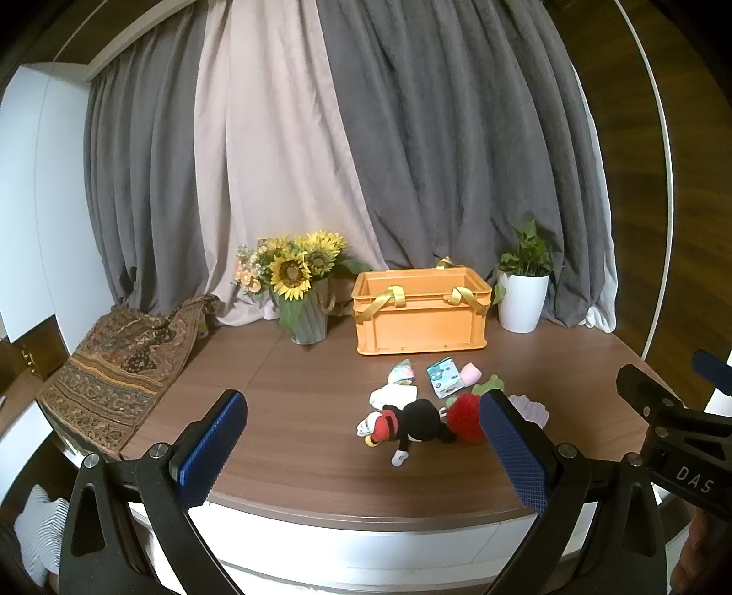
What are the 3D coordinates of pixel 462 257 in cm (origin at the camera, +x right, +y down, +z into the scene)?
(26.7, -14.3, 71.4)

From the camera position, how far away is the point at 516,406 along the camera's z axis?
35.7cm

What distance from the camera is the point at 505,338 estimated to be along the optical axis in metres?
0.617

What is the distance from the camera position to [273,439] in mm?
403

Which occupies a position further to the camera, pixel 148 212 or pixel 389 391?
pixel 148 212

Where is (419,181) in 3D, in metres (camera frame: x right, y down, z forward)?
(0.144, -0.332, 0.656)

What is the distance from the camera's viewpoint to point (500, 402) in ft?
0.302

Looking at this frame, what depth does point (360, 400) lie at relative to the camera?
483mm

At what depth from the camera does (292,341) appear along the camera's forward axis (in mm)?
709

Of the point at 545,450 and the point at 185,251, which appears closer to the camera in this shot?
the point at 545,450

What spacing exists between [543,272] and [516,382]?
0.994 feet

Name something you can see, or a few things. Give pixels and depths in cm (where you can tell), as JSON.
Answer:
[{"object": "orange crate", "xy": [421, 311], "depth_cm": 56.2}, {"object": "sunflower vase", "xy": [305, 293], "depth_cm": 56.6}, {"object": "red fluffy toy", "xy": [463, 414], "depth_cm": 35.7}, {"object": "patterned cloth", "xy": [119, 366]}]

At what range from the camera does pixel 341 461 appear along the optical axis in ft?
1.182

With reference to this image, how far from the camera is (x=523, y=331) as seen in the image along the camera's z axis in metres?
0.628

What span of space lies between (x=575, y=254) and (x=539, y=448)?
71.2 centimetres

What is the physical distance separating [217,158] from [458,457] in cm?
89.3

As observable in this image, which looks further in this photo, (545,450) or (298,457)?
(298,457)

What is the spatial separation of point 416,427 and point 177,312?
754mm
